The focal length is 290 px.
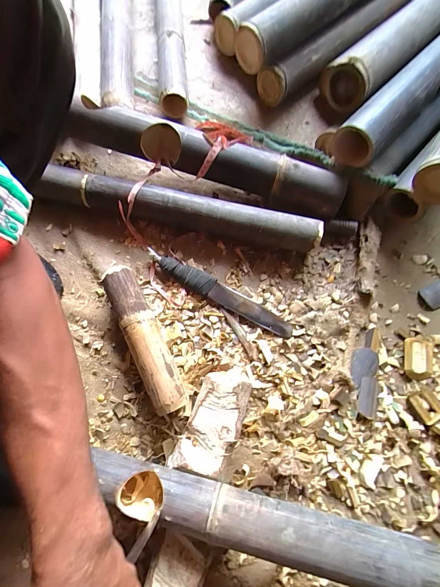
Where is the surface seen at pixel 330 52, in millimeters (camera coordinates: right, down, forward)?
(227, -493, 587)

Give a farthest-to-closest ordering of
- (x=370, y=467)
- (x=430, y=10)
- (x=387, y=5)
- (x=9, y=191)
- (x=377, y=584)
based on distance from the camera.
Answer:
(x=387, y=5), (x=430, y=10), (x=370, y=467), (x=377, y=584), (x=9, y=191)

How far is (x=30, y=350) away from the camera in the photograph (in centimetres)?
22.4

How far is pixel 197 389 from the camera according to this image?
1.509 feet

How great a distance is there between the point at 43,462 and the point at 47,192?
0.463 meters

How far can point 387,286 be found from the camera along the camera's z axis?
1.727 ft

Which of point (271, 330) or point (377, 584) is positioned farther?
point (271, 330)

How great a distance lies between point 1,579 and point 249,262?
0.583 metres

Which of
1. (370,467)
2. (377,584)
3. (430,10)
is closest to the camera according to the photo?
(377,584)

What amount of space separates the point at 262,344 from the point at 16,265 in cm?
36.1

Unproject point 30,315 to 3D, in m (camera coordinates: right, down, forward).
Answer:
(-0.150, 0.017, 0.226)

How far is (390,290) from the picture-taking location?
20.64 inches

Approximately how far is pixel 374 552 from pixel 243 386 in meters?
0.223

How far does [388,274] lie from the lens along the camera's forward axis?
20.95 inches

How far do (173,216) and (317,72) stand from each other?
0.444 m

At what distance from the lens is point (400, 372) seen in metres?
0.484

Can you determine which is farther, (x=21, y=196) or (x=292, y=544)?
(x=292, y=544)

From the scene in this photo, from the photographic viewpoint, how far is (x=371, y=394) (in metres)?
0.460

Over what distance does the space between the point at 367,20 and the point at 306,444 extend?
85.9 cm

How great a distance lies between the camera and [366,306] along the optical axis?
50.4 cm

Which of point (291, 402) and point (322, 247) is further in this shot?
point (322, 247)

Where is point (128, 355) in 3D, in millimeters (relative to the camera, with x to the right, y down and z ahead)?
(-150, 101, 471)

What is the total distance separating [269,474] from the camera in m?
0.425
